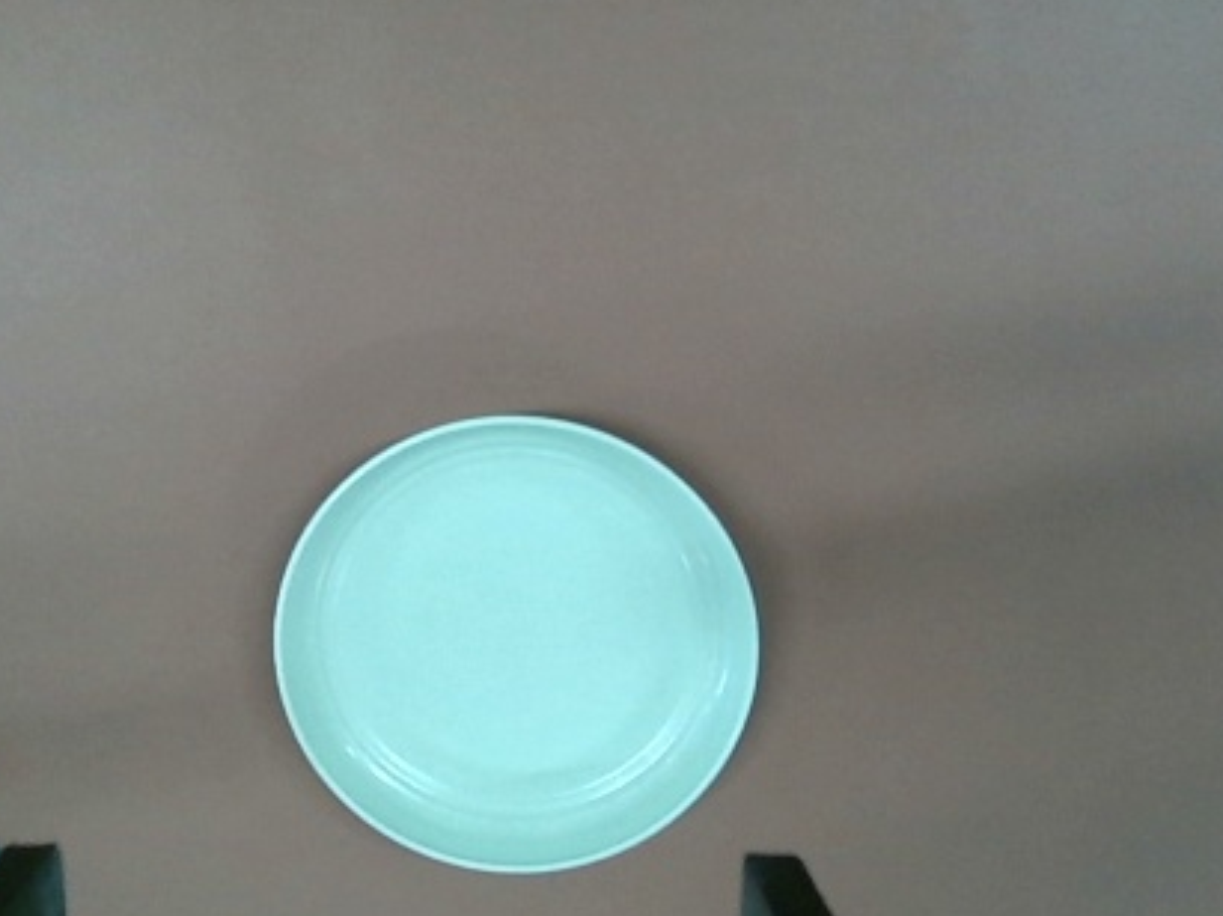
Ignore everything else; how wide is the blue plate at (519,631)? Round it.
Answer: 8 inches
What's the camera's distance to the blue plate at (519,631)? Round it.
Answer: 19 inches
